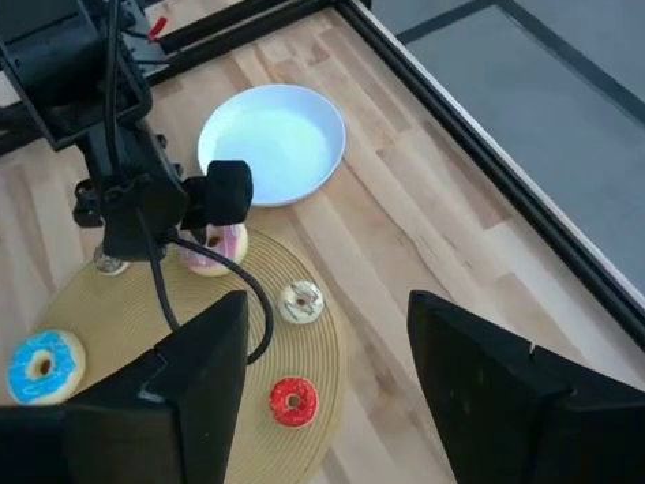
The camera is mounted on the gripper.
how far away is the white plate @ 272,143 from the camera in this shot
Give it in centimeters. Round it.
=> 60 cm
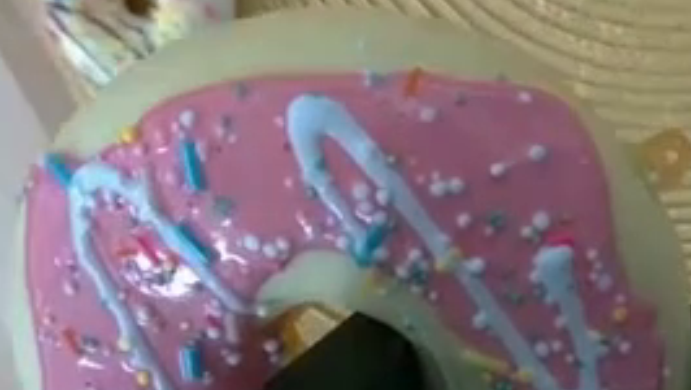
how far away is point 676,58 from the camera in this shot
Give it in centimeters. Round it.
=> 21 cm
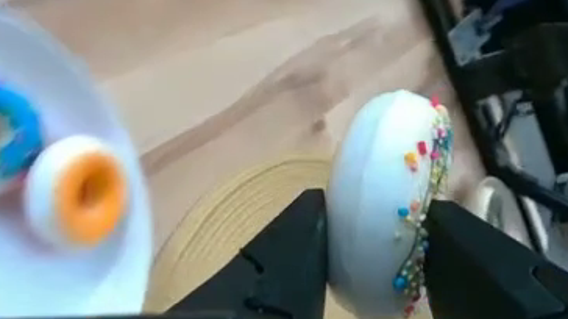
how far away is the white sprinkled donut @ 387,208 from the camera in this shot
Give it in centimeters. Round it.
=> 9 cm
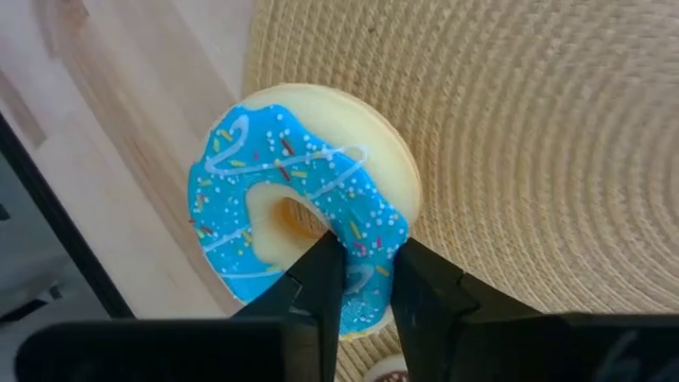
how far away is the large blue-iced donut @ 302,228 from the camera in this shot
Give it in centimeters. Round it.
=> 12 cm
